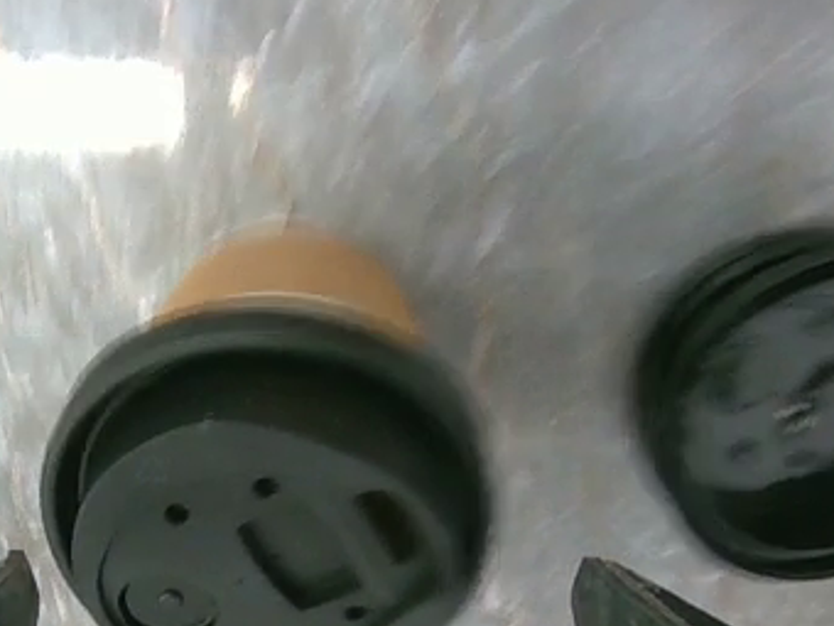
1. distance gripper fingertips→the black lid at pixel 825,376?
Estimated at 171 mm.
